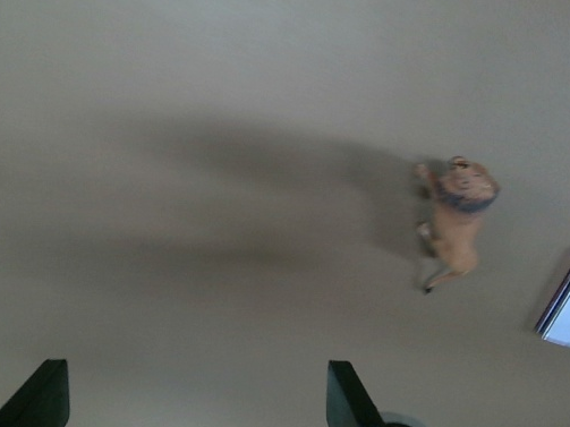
Along the line the hand is pointing, how far ahead of the fingertips does the lion @ (461, 194) lie?
Options: 5.2 inches | 3.4 inches | 7.9 inches | 12.0 inches
=> 5.2 inches
Side offset from my fingertips to the lion @ (461, 194)?
Options: 6.5 inches to the right | 6.5 inches to the left
=> 6.5 inches to the right
up or down in the picture so the gripper points at the lion @ (461, 194)
Options: up | down
=> up
